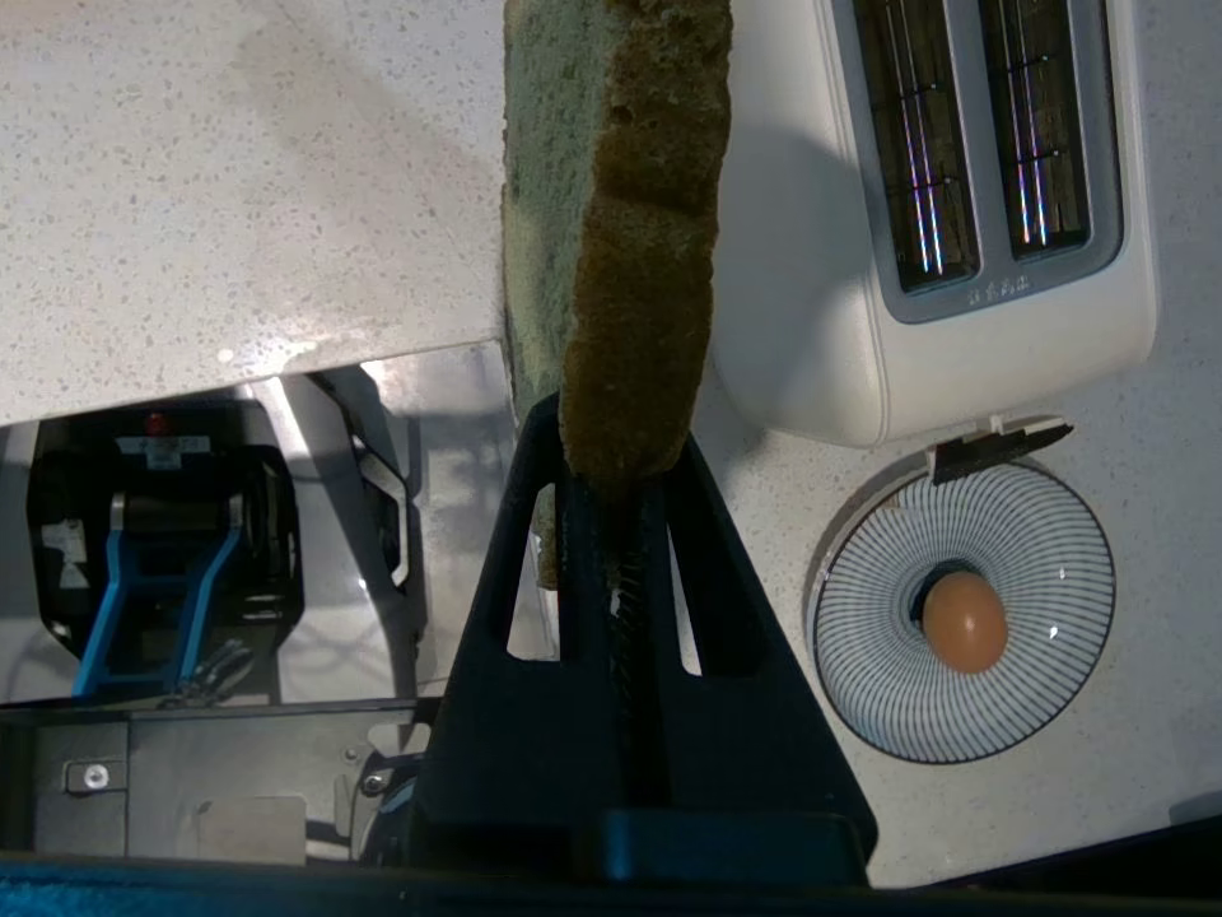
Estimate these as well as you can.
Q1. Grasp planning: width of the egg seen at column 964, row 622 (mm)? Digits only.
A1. 48

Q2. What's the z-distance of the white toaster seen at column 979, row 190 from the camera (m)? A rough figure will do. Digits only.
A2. 0.27

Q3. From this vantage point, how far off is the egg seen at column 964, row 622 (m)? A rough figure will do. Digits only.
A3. 0.47

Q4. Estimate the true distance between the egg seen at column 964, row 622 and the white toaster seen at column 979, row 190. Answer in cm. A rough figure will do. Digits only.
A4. 28

